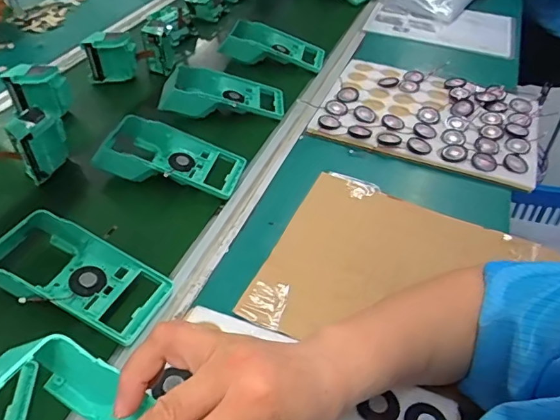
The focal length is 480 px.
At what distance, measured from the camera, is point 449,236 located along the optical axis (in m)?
0.576

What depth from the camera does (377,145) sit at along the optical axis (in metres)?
0.702

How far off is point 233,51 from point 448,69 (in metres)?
0.417

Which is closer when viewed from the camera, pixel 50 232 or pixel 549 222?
pixel 50 232

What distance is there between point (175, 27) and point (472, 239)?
711 mm

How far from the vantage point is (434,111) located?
766 mm

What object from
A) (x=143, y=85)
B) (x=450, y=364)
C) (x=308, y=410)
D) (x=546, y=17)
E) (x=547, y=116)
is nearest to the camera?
(x=308, y=410)

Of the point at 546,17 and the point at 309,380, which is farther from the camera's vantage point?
the point at 546,17

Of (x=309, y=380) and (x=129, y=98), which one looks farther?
(x=129, y=98)

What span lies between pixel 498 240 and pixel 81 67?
2.349 feet

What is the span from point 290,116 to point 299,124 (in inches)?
1.40

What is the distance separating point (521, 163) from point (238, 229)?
0.418 meters

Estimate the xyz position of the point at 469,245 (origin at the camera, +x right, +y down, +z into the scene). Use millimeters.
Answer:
(228, 42, 565)

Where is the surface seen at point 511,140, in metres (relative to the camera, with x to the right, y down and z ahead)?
(0.352, -0.106, 0.711)

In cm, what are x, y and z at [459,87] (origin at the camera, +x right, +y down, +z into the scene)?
(31.1, -21.1, 81.5)

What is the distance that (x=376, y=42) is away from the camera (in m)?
1.057

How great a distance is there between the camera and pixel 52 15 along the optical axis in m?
1.058

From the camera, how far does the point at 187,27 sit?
0.989m

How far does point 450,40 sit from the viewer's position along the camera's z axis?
0.993m

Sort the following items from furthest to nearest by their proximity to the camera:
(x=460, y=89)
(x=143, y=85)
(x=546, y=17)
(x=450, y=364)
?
1. (x=546, y=17)
2. (x=143, y=85)
3. (x=460, y=89)
4. (x=450, y=364)

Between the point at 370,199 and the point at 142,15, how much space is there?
2.516 feet

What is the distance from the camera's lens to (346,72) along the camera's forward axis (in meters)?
0.861

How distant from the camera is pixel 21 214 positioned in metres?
0.605
